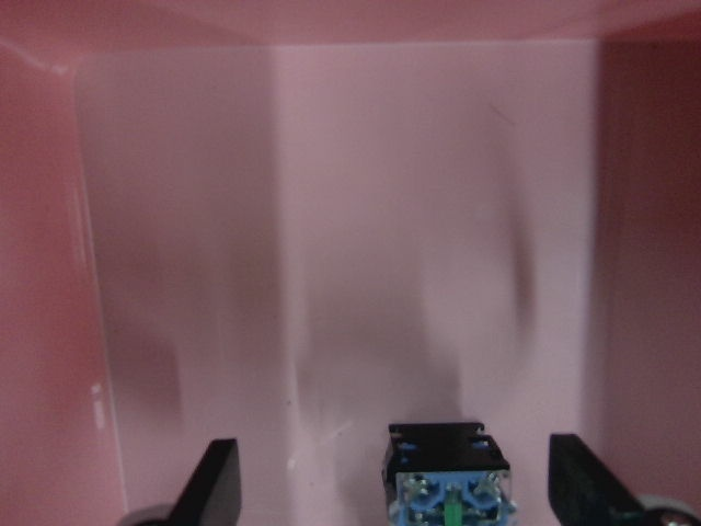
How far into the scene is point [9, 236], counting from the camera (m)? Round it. Around 0.13 m.
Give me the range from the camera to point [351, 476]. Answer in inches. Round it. Around 7 in.
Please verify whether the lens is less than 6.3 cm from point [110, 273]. No.
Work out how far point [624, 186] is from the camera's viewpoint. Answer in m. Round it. Around 0.16 m.
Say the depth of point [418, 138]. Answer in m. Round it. Around 0.15 m.
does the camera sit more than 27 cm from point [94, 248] No.
